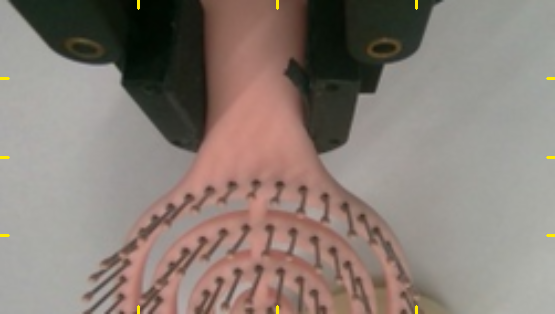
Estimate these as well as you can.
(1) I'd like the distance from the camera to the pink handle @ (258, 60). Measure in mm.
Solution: 94
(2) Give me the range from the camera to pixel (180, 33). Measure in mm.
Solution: 82
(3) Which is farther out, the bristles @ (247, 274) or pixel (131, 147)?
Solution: pixel (131, 147)
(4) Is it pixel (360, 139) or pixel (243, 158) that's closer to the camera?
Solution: pixel (243, 158)
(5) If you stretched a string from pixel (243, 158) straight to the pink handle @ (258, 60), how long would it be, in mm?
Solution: 22
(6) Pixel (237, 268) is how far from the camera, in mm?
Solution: 96
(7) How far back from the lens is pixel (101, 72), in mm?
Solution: 170
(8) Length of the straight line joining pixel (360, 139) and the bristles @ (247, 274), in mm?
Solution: 101
